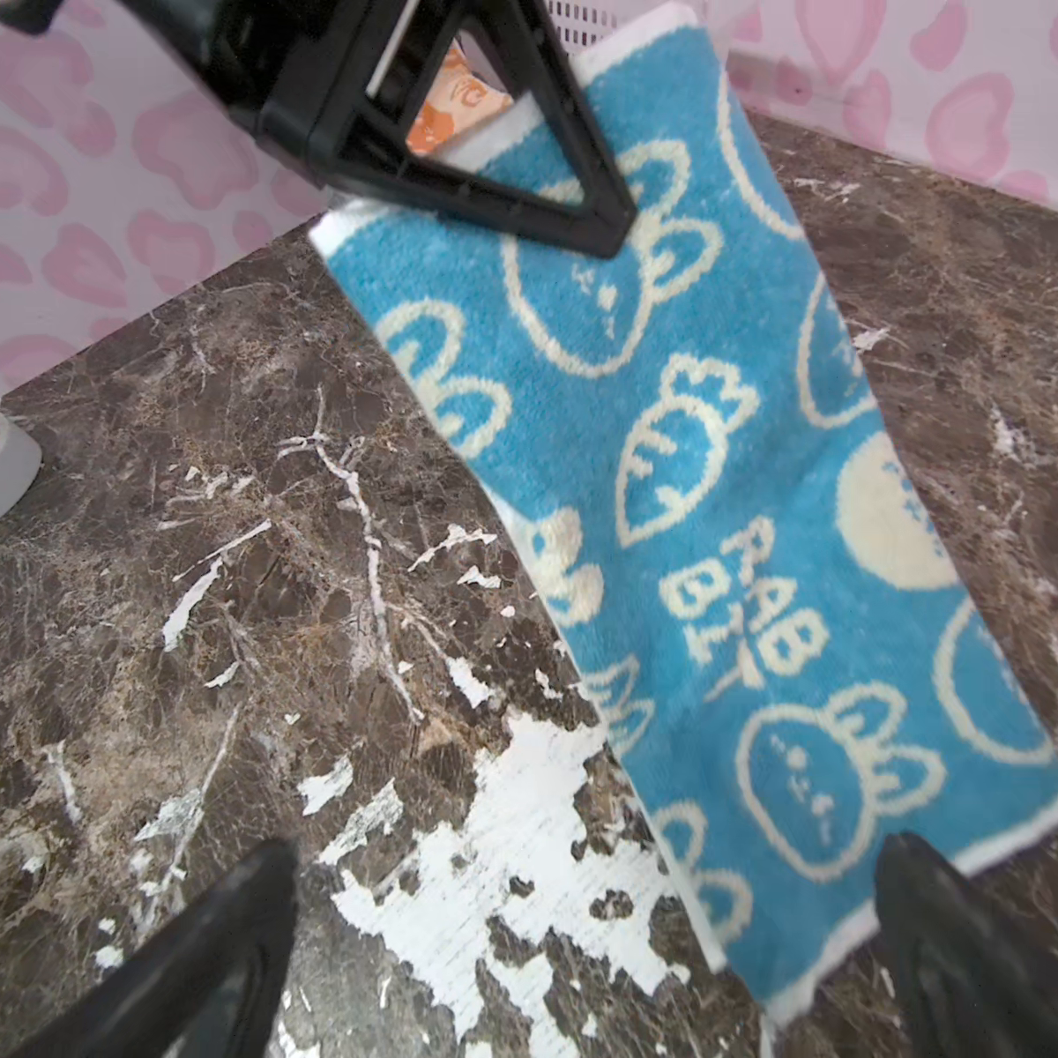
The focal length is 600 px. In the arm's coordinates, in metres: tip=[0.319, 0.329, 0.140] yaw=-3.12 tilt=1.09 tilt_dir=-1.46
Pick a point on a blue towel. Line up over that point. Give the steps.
Blue towel: pixel (650, 398)
Going straight down, the gripper lands at: (644, 926)
Offset right in the image ≈ 0.019 m
Offset up in the image ≈ 0.121 m
Image right, in the arm's axes = (cos(yaw), sin(yaw)) = (cos(-3.12), sin(-3.12)) = (-1.000, -0.022)
Image up, in the arm's axes = (-sin(yaw), cos(yaw)) = (0.022, -1.000)
Move = offset right * image right + offset up * image up = 0.019 * (-1.000, -0.022) + 0.121 * (0.022, -1.000) = (-0.016, -0.121) m
New position = tip + move = (0.319, 0.329) + (-0.016, -0.121) = (0.303, 0.208) m
Distance to move = sqrt((-0.016)^2 + (-0.121)^2) = 0.122 m
Lined up before moving (within 0.02 m)? 0.122 >= 0.02, so no
